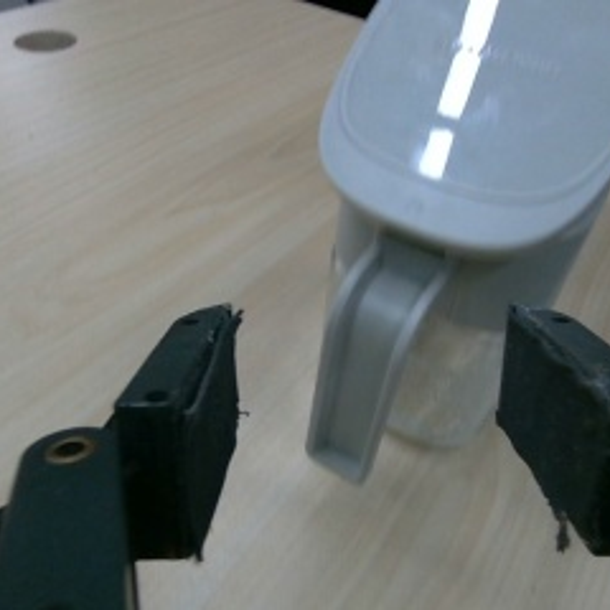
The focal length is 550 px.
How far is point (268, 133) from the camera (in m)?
0.377
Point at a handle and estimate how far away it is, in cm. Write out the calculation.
Position in the image: (397, 278)
Opposite edges: (323, 337), (401, 370)
Size in the image = √((401 − 323)² + (370 − 337)²) = 85 px
Actual size ≈ 2.2 cm
Depth = focal length × actual size / size in the image = 550 × 2.2 / 85 = 14.2 cm
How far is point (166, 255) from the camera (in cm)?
27.7
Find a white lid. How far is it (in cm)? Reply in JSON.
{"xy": [494, 95], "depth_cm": 14.5}
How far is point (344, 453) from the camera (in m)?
0.176
